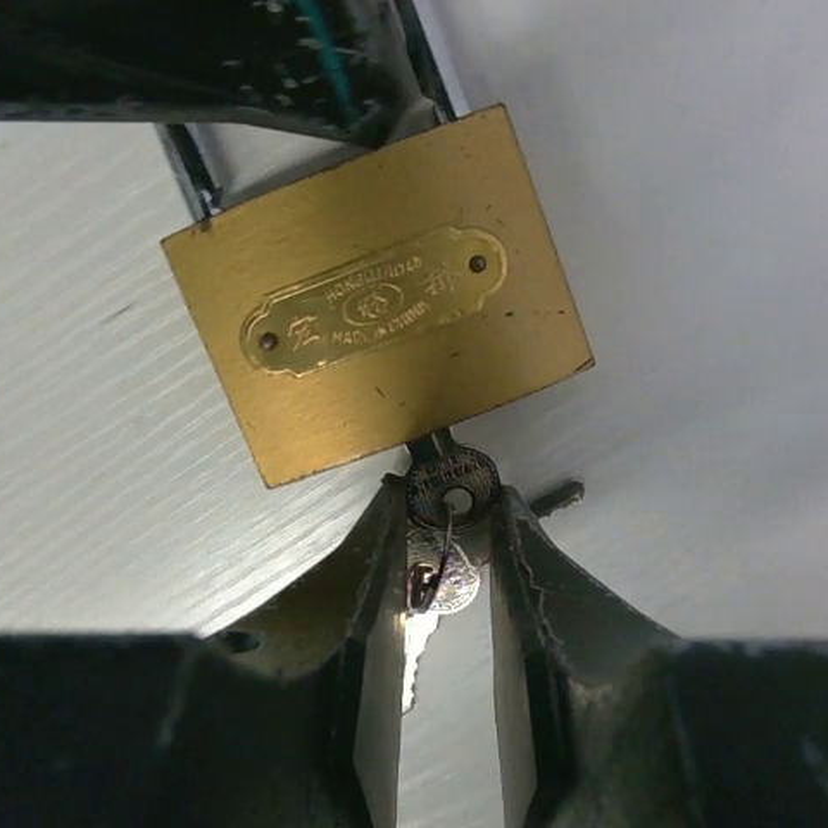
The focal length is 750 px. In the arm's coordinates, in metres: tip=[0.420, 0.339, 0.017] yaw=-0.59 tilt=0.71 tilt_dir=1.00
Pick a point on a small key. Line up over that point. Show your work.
Small key: at (442, 573)
Going straight down, the gripper lands at: (448, 500)
Error right in the image ~ -0.001 m
Error up in the image ~ -0.013 m
Image right, in the arm's axes = (cos(yaw), sin(yaw)) = (cos(-0.59), sin(-0.59)) = (0.831, -0.556)
Image up, in the arm's axes = (-sin(yaw), cos(yaw)) = (0.556, 0.831)
Move = error right * image right + error up * image up = -0.001 * (0.831, -0.556) + (-0.013) * (0.556, 0.831) = (-0.008, -0.010) m
Goal = tip + move = (0.420, 0.339) + (-0.008, -0.010) = (0.412, 0.329) m
Length of the move = sqrt((-0.008)**2 + (-0.010)**2) = 0.013 m
Lined up before moving (within 0.02 m)? 0.013 < 0.02, so yes
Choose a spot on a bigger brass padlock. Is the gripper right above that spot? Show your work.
Bigger brass padlock: at (376, 292)
Going straight down, the gripper lands at: (448, 500)
Error right in the image ~ -0.011 m
Error up in the image ~ 0.042 m
Image right, in the arm's axes = (cos(yaw), sin(yaw)) = (cos(-0.59), sin(-0.59)) = (0.831, -0.556)
Image up, in the arm's axes = (-sin(yaw), cos(yaw)) = (0.556, 0.831)
Move = error right * image right + error up * image up = -0.011 * (0.831, -0.556) + 0.042 * (0.556, 0.831) = (0.014, 0.041) m
Goal = tip + move = (0.420, 0.339) + (0.014, 0.041) = (0.434, 0.380) m
Length of the move = sqrt(0.014**2 + 0.041**2) = 0.043 m
Lined up (within 0.02 m)? 0.043 >= 0.02, so no
